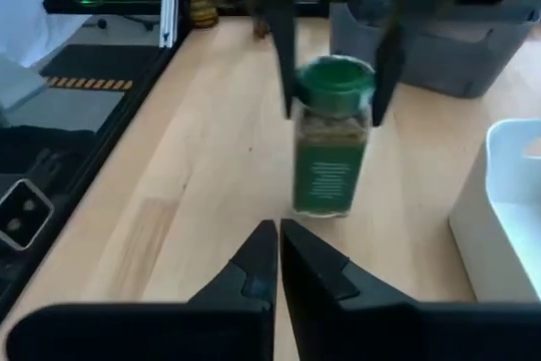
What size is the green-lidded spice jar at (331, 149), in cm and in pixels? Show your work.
Real span ≈ 10.4 cm
Opposite edges: (329, 215), (336, 55)
Apparent span = √((336 - 329)² + (215 - 55)²) = 160 px
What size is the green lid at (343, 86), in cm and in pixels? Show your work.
Real span ≈ 4.0 cm
Opposite edges: (297, 86), (374, 86)
Apparent span = 374 - 297 = 77 px
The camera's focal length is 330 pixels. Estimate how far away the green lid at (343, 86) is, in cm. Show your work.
Depth = focal length × real span / apparent span = 330 × 4.0 / 77 = 17.1 cm
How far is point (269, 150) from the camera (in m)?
0.321
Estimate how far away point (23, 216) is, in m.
0.249
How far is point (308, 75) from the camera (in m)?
0.177
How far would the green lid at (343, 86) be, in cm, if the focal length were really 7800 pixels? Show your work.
Depth = focal length × real span / apparent span = 7800 × 4.0 / 77 = 405.2 cm
